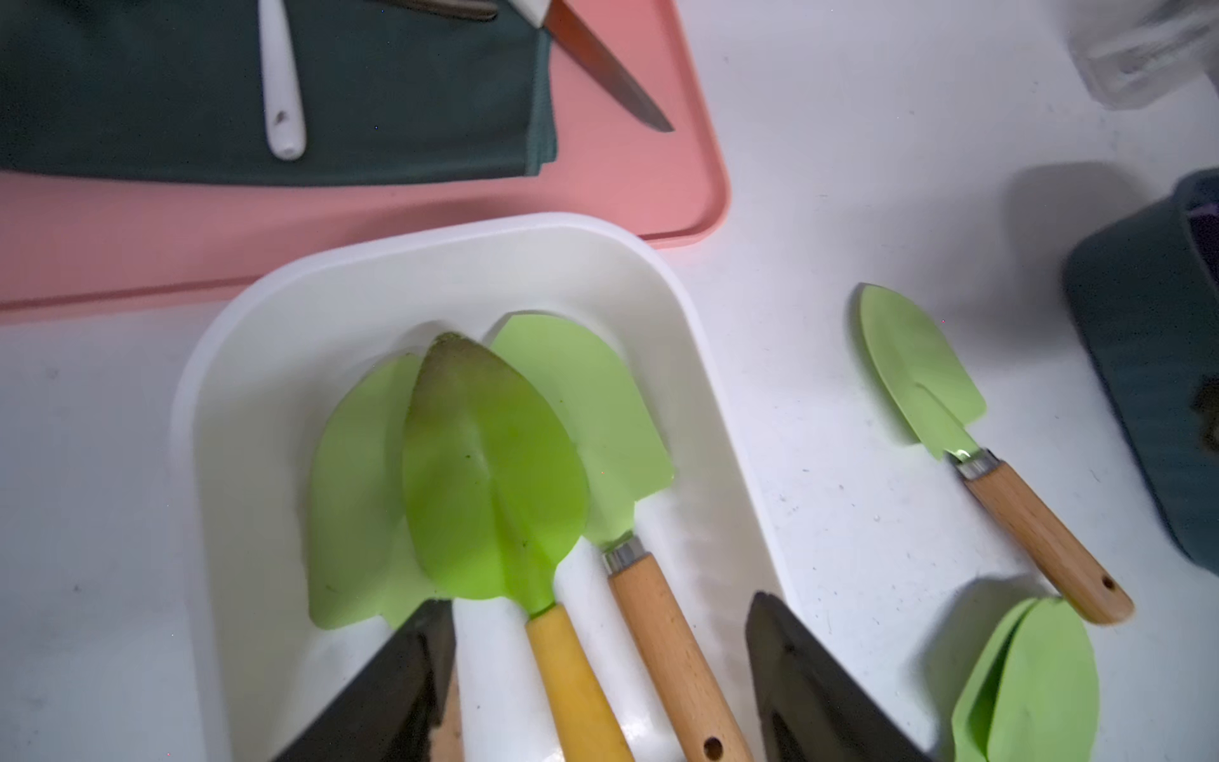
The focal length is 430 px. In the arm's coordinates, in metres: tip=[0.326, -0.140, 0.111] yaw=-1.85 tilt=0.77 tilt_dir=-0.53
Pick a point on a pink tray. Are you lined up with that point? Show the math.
Pink tray: at (103, 244)
Spot straight below the gripper: (552, 561)
Offset right in the image ≈ -0.188 m
Offset up in the image ≈ 0.120 m
Image right, in the arm's axes = (cos(yaw), sin(yaw)) = (cos(-1.85), sin(-1.85)) = (-0.276, -0.961)
Image up, in the arm's axes = (-sin(yaw), cos(yaw)) = (0.961, -0.276)
Move = offset right * image right + offset up * image up = -0.188 * (-0.276, -0.961) + 0.120 * (0.961, -0.276) = (0.167, 0.148) m
Goal = tip + move = (0.326, -0.140) + (0.167, 0.148) = (0.493, 0.008) m
Length of the move = sqrt(0.167^2 + 0.148^2) = 0.223 m
Lined up (within 0.02 m)? 0.223 >= 0.02, so no
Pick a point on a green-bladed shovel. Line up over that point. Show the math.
Green-bladed shovel: at (920, 371)
Spot straight below the gripper: (552, 561)
Offset right in the image ≈ 0.221 m
Offset up in the image ≈ 0.092 m
Image right, in the arm's axes = (cos(yaw), sin(yaw)) = (cos(-1.85), sin(-1.85)) = (-0.276, -0.961)
Image up, in the arm's axes = (-sin(yaw), cos(yaw)) = (0.961, -0.276)
Move = offset right * image right + offset up * image up = 0.221 * (-0.276, -0.961) + 0.092 * (0.961, -0.276) = (0.027, -0.238) m
Goal = tip + move = (0.326, -0.140) + (0.027, -0.238) = (0.353, -0.378) m
Length of the move = sqrt(0.027^2 + (-0.238)^2) = 0.240 m
Lined up before the move (within 0.02 m)? 0.240 >= 0.02, so no
